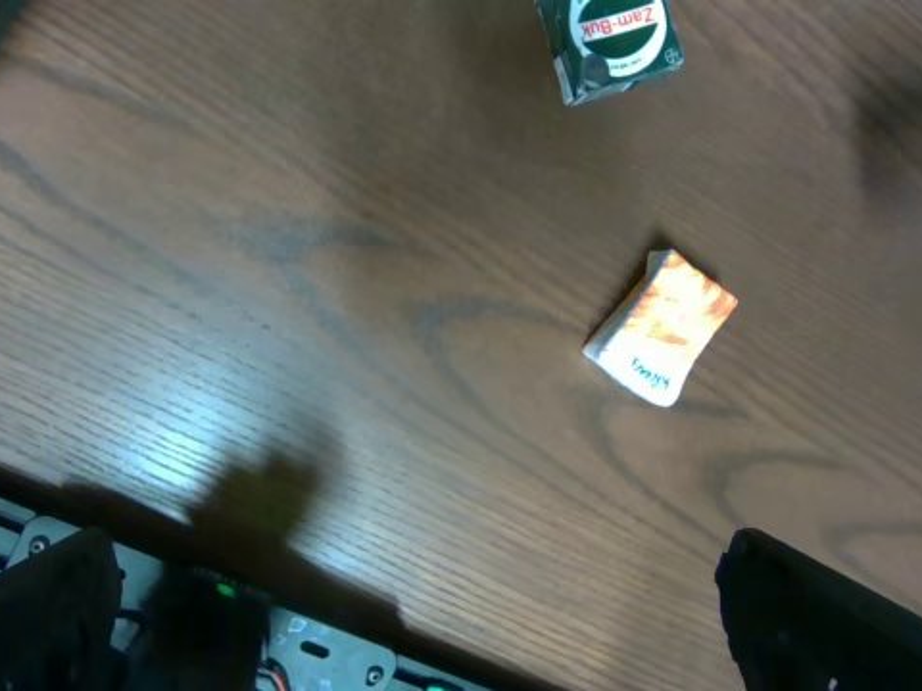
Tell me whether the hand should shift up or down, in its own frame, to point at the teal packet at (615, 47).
Up.
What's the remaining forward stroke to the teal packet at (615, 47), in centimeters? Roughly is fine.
Approximately 29 centimeters.
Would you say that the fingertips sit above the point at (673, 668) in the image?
Yes.
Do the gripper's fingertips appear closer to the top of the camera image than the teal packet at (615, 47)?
No.
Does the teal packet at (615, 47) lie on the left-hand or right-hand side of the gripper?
Right.
